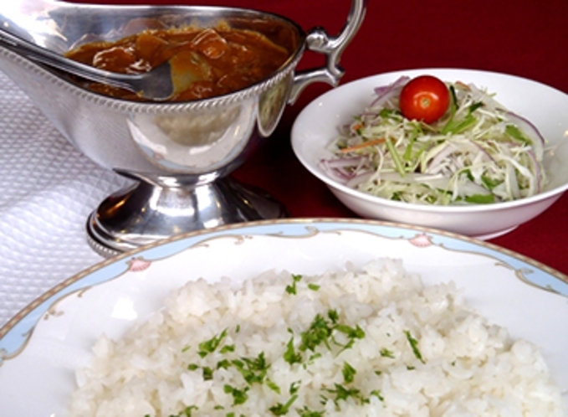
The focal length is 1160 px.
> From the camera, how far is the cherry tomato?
Around 59.5 cm.
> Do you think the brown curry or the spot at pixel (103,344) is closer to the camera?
The spot at pixel (103,344).
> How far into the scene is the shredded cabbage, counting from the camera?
Around 59.0 cm.
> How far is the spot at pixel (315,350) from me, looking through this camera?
Around 47.2 cm.
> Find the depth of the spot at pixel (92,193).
Around 61.3 cm.
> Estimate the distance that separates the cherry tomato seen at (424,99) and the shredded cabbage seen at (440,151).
Around 2.8 cm.
